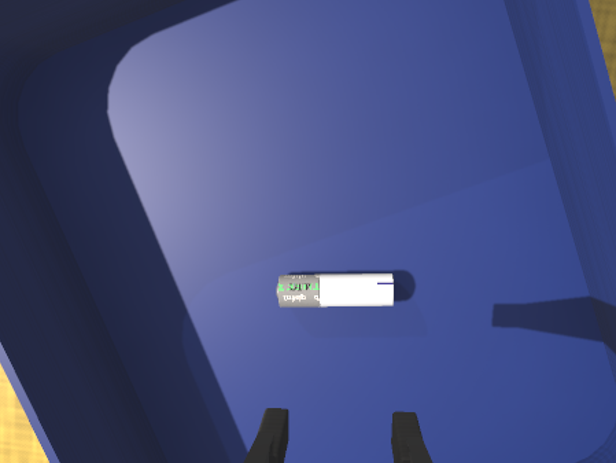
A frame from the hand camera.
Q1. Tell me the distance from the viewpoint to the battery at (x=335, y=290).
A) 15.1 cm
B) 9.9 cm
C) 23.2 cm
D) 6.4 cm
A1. C) 23.2 cm

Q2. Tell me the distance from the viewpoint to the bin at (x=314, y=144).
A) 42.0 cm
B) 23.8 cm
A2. B) 23.8 cm

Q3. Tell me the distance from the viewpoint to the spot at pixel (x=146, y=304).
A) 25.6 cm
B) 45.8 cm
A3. A) 25.6 cm

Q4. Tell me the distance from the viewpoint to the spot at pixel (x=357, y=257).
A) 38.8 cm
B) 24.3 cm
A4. B) 24.3 cm

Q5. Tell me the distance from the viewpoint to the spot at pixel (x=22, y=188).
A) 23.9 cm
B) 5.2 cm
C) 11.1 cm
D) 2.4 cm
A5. A) 23.9 cm

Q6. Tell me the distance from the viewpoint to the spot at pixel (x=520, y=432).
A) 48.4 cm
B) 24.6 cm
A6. B) 24.6 cm

